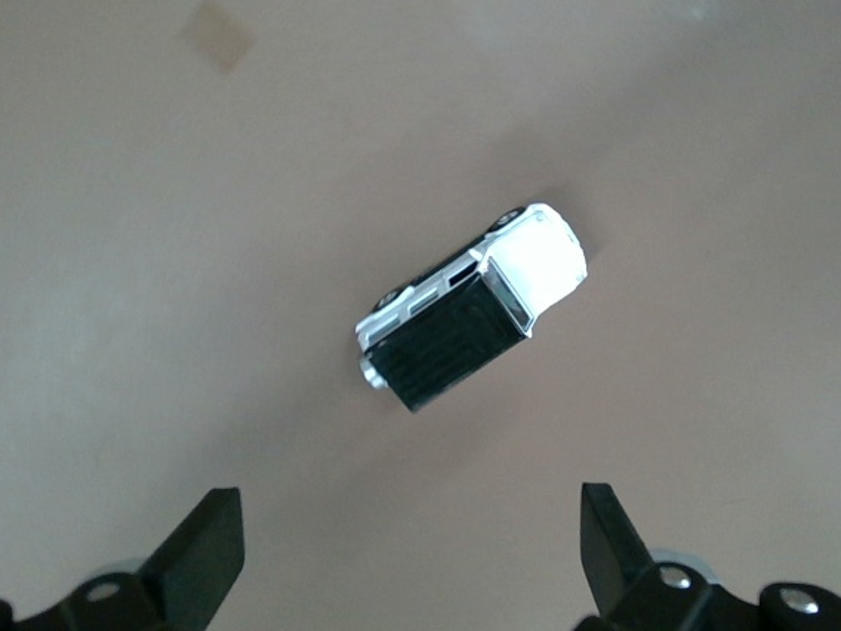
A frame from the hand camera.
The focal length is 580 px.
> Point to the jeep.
(474, 308)
